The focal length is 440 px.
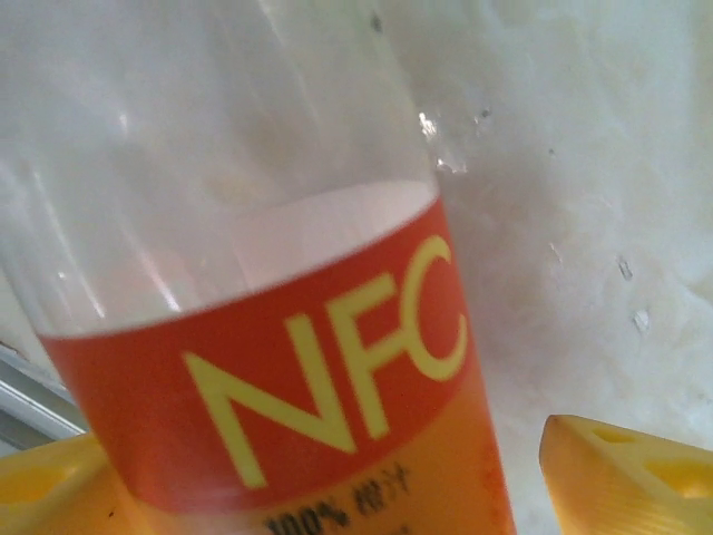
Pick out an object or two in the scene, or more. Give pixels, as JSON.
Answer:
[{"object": "NFC bottle", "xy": [290, 368]}]

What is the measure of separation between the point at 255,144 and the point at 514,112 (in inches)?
2.06

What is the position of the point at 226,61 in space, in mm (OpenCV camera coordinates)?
(-25, -40, 82)

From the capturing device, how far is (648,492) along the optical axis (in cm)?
6.2

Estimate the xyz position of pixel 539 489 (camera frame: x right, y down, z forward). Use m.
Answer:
(0.057, 0.067, 0.134)

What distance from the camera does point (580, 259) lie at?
0.331 ft

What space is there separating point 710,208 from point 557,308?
3.9 centimetres

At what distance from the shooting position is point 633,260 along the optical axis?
10.1cm

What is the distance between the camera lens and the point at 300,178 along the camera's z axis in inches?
3.60

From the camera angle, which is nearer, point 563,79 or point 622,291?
point 563,79

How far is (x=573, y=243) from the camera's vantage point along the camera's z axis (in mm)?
99

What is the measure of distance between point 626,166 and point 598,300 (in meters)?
0.03

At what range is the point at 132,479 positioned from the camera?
0.06m

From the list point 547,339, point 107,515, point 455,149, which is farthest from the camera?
point 547,339

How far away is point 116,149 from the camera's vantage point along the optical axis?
3.50 inches

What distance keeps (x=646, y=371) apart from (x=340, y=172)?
0.10 metres

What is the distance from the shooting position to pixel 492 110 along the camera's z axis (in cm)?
8.7
